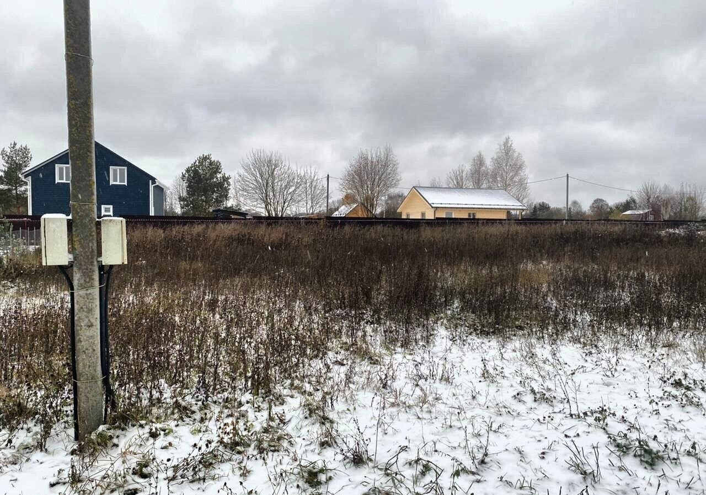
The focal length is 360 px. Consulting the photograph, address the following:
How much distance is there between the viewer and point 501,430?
10.4 feet

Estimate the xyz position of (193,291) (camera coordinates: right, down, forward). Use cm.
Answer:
(-312, 86, 712)

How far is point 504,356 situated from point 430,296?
2214 millimetres

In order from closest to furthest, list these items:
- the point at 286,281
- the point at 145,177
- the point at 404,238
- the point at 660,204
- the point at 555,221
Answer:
the point at 286,281, the point at 404,238, the point at 555,221, the point at 145,177, the point at 660,204

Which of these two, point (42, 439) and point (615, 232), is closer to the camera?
point (42, 439)

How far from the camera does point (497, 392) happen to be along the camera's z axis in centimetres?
388

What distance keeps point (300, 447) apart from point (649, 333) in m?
5.73

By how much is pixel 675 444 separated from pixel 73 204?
4939 mm

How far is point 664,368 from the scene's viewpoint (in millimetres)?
4332

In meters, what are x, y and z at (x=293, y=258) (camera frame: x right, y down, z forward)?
(-1.60, 0.29, 9.79)

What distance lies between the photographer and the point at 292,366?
13.8 ft

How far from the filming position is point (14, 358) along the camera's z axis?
13.3 feet

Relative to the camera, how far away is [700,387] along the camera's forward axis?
3885 millimetres

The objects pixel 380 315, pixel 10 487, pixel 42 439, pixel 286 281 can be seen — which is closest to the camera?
pixel 10 487

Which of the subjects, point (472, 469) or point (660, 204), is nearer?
point (472, 469)

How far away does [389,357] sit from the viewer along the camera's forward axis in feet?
15.7

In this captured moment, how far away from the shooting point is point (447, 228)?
14.7 meters

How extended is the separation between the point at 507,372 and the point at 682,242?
14.6m

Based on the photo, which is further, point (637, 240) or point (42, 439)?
point (637, 240)

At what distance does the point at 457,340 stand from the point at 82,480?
4.57 metres

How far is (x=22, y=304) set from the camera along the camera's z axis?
6211 millimetres

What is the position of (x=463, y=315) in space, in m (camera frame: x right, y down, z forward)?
(2.00, 1.22, 6.59)

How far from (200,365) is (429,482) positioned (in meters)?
2.78
